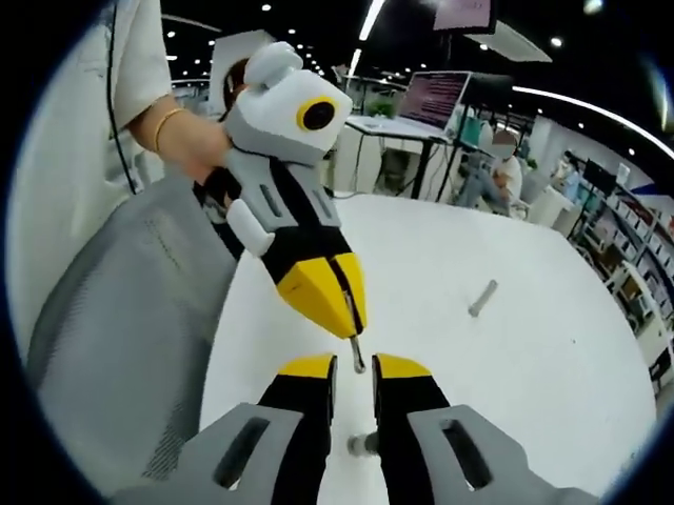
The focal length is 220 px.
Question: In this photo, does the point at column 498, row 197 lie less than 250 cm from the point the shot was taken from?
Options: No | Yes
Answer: Yes

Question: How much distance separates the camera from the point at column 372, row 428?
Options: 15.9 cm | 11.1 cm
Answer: 15.9 cm

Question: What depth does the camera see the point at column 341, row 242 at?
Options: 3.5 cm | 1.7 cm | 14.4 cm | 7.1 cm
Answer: 14.4 cm

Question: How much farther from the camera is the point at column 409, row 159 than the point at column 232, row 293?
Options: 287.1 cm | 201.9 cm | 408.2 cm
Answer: 201.9 cm

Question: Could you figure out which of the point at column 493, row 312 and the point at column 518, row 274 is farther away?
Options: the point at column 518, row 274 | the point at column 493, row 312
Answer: the point at column 518, row 274

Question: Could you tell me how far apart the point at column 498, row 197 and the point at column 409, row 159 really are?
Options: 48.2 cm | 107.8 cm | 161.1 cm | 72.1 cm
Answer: 107.8 cm

